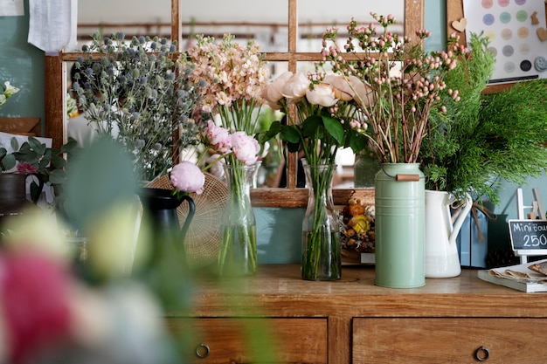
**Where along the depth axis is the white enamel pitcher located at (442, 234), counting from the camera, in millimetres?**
2383 millimetres

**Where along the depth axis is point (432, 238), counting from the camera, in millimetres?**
2378 millimetres

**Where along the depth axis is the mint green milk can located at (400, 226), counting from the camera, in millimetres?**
2255 millimetres

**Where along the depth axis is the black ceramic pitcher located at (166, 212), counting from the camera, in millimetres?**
2076 millimetres

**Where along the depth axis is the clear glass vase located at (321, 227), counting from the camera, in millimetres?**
2360 millimetres

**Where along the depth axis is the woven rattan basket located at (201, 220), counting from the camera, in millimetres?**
2523 millimetres

